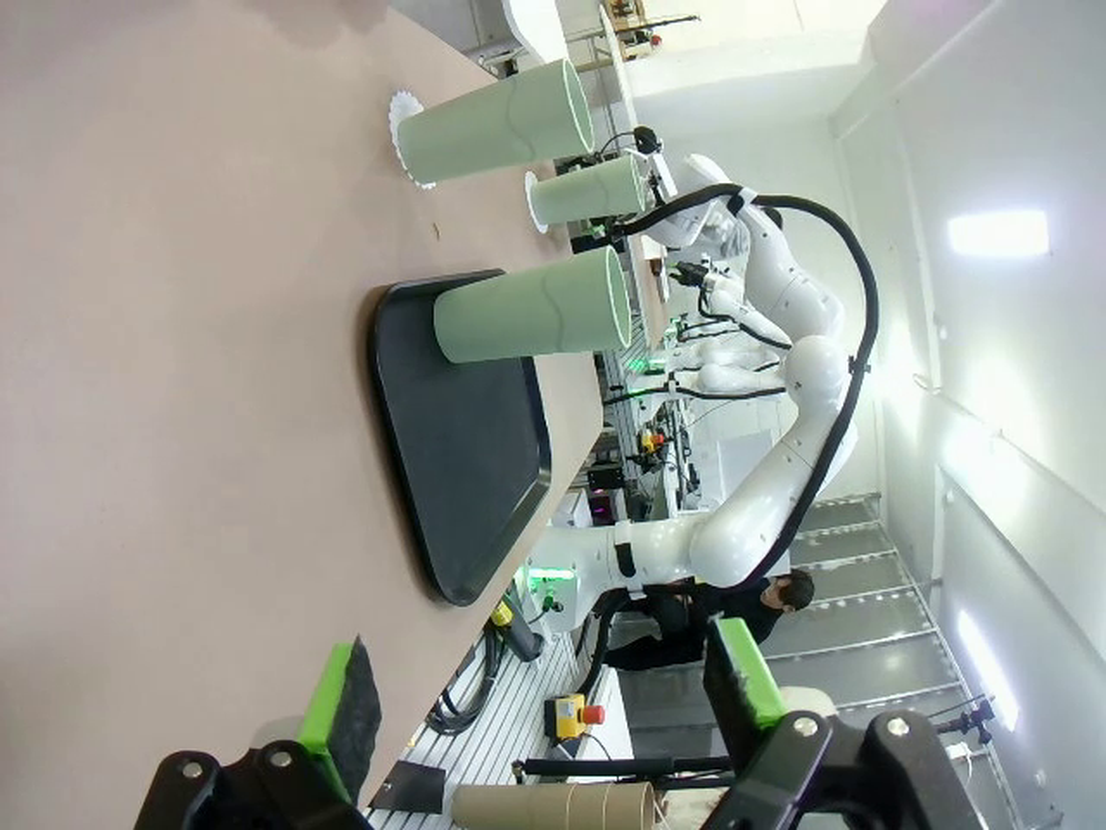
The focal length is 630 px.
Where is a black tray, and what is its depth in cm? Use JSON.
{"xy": [467, 431], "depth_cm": 56.9}
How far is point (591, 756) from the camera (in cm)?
106.8
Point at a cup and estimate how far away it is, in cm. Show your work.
Position in the image: (571, 303)
Edges: (526, 270), (536, 353)
Size in the image = √((536 − 526)² + (353 − 270)²) = 84 px
Real size ≈ 6.8 cm
Distance = focal length × real size ÷ size in the image = 630 × 6.8 ÷ 84 = 51.0 cm
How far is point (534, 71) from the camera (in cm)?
45.8
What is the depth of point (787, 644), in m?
3.985
